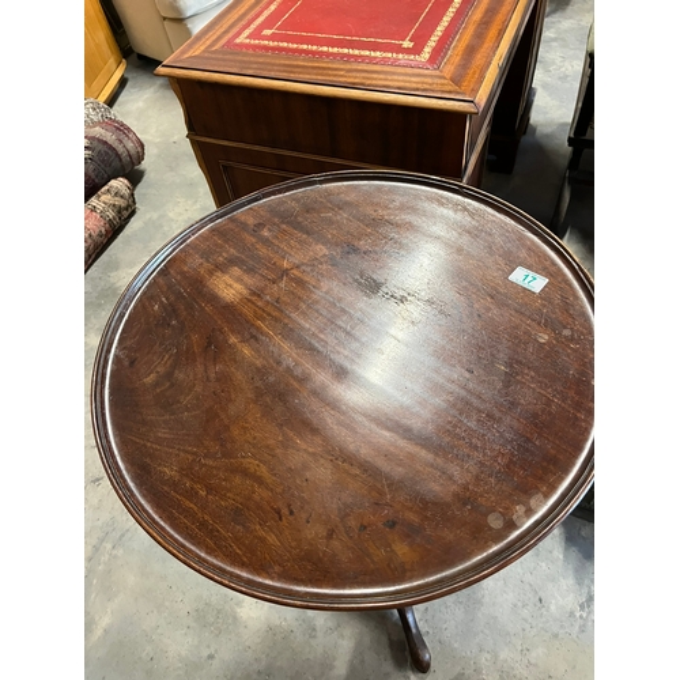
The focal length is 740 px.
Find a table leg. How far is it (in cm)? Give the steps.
Position in the image: (415, 639)
Endpoints: (404, 607), (426, 672)
Span in pixels = sqrt((426 - 404)**2 + (672 - 607)**2) = 69 px
Real span ~ 13.3 cm
Depth = focal length * real span / span in pixels = 740 * 13.3 / 69 = 142.6 cm
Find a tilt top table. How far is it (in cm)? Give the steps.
Position in the image: (350, 392)
Endpoints: (97, 425), (590, 359)
Span in pixels = sqrt((590 - 97)**2 + (425 - 359)**2) = 497 px
Real span ~ 76.6 cm
Depth = focal length * real span / span in pixels = 740 * 76.6 / 497 = 114.1 cm
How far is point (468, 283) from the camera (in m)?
1.227
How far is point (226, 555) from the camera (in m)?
1.036
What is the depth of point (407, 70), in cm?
146.2
